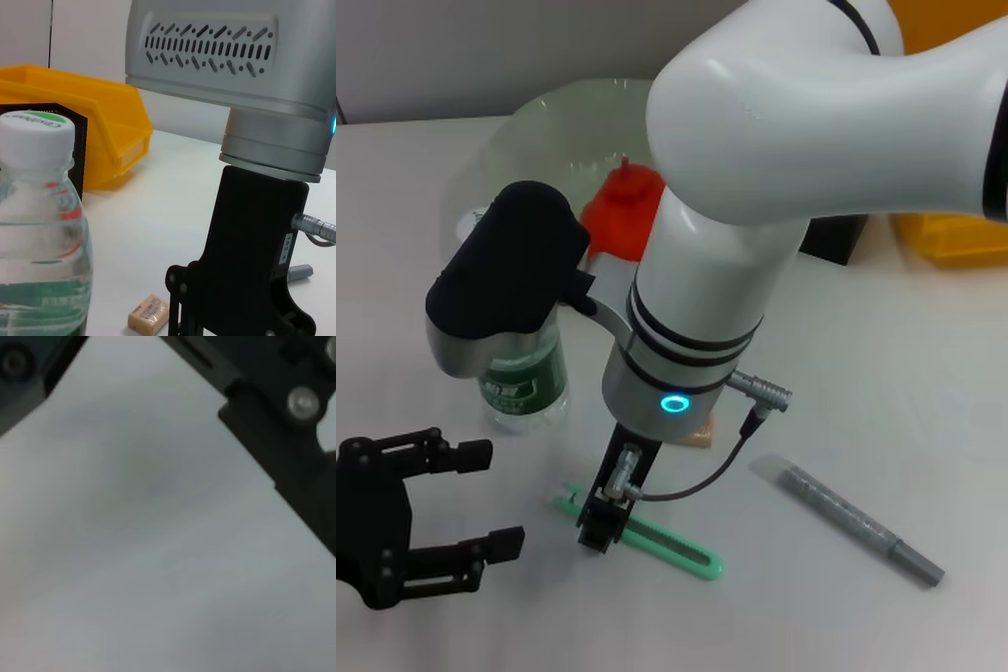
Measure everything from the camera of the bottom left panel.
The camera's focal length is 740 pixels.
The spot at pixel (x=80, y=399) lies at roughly 22 centimetres from the camera.
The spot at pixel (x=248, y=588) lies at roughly 20 centimetres from the camera.
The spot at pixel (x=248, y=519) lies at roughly 20 centimetres from the camera.
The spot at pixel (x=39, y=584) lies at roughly 21 centimetres from the camera.
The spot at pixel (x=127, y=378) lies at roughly 22 centimetres from the camera.
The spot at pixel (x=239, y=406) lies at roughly 12 centimetres from the camera.
